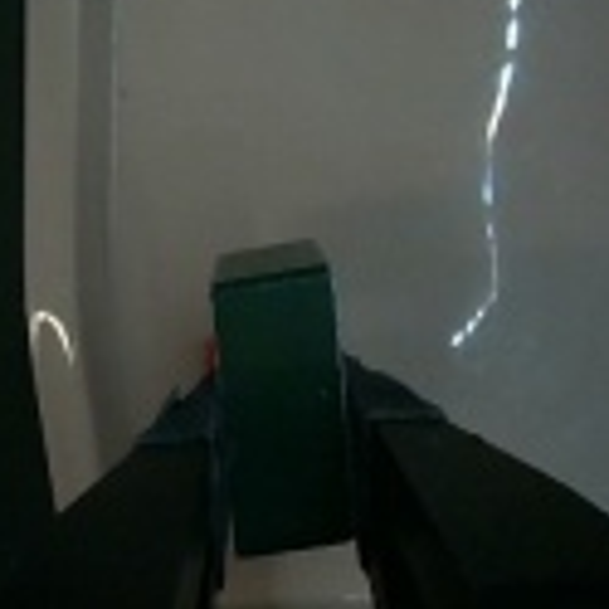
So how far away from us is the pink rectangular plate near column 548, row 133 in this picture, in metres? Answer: approx. 0.186 m
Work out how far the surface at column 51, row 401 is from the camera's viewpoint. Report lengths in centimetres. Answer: approx. 17.4 cm
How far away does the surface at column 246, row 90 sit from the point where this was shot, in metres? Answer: approx. 0.180 m
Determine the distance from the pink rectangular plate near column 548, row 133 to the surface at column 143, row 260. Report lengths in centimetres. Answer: approx. 9.8 cm
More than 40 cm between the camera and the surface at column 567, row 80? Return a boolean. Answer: false
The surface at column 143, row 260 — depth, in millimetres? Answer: approx. 181 mm
